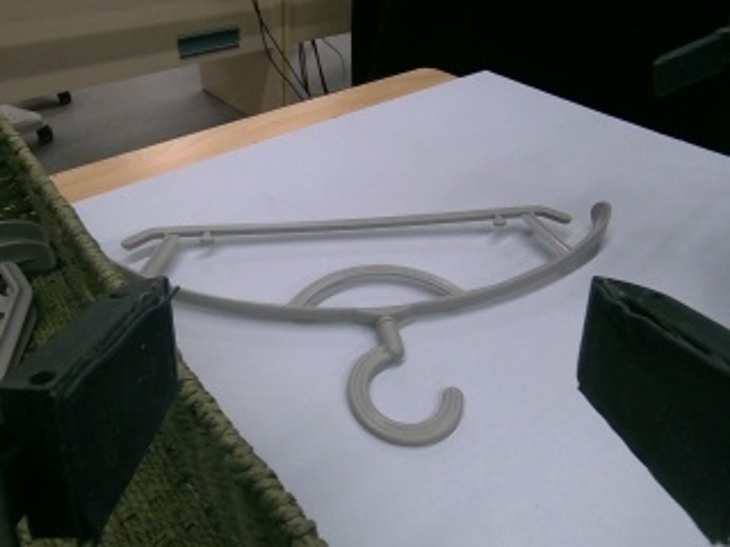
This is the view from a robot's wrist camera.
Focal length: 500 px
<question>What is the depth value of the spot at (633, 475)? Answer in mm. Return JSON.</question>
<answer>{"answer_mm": 260}</answer>
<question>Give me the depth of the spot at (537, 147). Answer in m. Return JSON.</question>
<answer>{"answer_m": 0.541}</answer>
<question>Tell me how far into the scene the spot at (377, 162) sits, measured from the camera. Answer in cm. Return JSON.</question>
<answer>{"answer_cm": 48.6}</answer>
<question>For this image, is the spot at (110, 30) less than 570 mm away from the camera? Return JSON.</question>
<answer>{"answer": false}</answer>
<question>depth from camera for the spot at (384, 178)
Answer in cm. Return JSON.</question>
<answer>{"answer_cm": 46.4}</answer>
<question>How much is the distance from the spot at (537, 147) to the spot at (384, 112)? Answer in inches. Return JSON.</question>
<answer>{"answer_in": 6.8}</answer>
